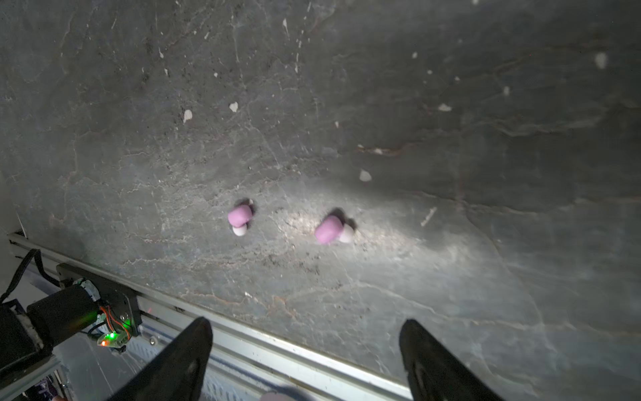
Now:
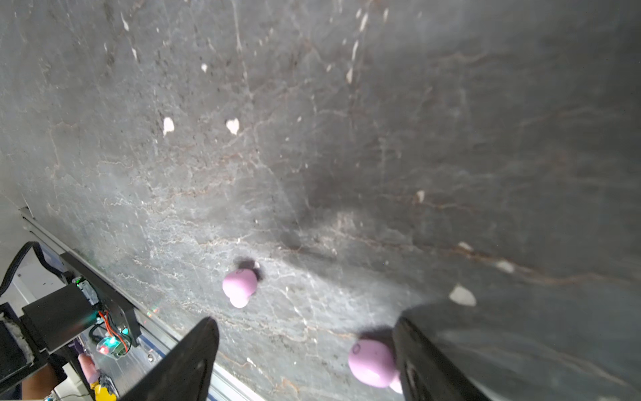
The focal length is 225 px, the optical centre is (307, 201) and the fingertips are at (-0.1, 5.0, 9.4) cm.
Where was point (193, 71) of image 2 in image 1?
[208, 77]
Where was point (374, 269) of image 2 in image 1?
[321, 176]
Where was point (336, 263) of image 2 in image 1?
[301, 180]
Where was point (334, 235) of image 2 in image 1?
[298, 161]
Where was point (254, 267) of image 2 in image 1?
[249, 204]
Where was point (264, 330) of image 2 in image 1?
[258, 257]
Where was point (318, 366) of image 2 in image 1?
[297, 269]
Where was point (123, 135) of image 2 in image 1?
[148, 130]
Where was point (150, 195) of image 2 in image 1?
[167, 173]
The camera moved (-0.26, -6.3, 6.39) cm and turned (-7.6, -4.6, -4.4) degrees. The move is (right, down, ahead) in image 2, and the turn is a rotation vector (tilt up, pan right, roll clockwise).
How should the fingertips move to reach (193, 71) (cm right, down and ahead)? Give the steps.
Same point in image 1: (208, 77)
Lens distortion: small
Without the rotation = (208, 77) rotated by (7.6, 4.6, 4.4) degrees = (233, 32)
Parallax in x = 233 - 193 = 40 px
Pixels from centre = 233 - 307 = -74 px
Depth = (focal length * move right - pixels from centre * move ahead) / parallax = (225 * (-0.26) - (-74) * 6.39) / 40 = (-58.5 - (-472.86)) / 40 = 414.36 / 40 = 10.4 cm
Right of the camera ≈ -5.3 cm
Down from the camera ≈ -5.7 cm
From the fingertips = (right, down, depth) - fingertips = (-5.3, -5.7, 10.4) - (-0.1, 5.0, 9.4) = (-5.2, -10.7, 1.0) cm
Between the fingers? no
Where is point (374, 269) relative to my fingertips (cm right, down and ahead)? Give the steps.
Same point in image 1: (321, 176)
Lens distortion: small
Without the rotation = (321, 176) rotated by (7.6, 4.6, 4.4) degrees = (343, 147)
Parallax in y = 147 - 269 = -122 px
Pixels from centre = 147 - 201 = -54 px
Depth = (focal length * move down - pixels from centre * move ahead) / parallax = (225 * (-6.3) - (-54) * 6.39) / (-122) = (-1417.5 - (-345.06)) / (-122) = -1072.44 / (-122) = 8.8 cm
Right of the camera ≈ 2.7 cm
Down from the camera ≈ 2.5 cm
From the fingertips = (right, down, depth) - fingertips = (2.7, 2.5, 8.8) - (-0.1, 5.0, 9.4) = (2.8, -2.5, -0.6) cm
Between the fingers? no
